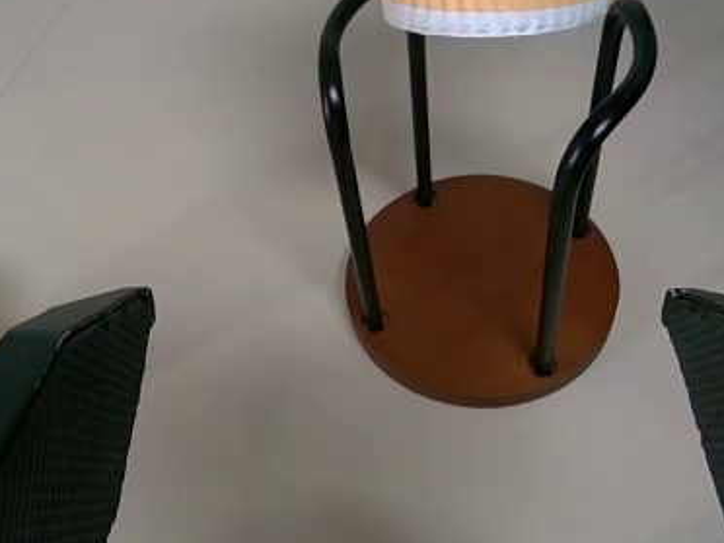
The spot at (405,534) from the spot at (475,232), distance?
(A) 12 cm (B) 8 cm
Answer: (A) 12 cm
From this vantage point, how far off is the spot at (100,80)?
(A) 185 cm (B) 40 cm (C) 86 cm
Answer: (B) 40 cm
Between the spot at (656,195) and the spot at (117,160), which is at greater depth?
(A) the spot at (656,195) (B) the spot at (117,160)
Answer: (B) the spot at (117,160)
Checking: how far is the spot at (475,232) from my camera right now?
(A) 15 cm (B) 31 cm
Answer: (B) 31 cm
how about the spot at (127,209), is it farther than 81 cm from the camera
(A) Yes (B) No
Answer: (B) No
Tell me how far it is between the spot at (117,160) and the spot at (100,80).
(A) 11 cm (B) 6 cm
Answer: (B) 6 cm
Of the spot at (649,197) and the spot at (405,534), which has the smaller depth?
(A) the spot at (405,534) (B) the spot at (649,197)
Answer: (A) the spot at (405,534)
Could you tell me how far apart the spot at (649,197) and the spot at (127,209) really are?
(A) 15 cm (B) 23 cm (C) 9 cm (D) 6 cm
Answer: (B) 23 cm
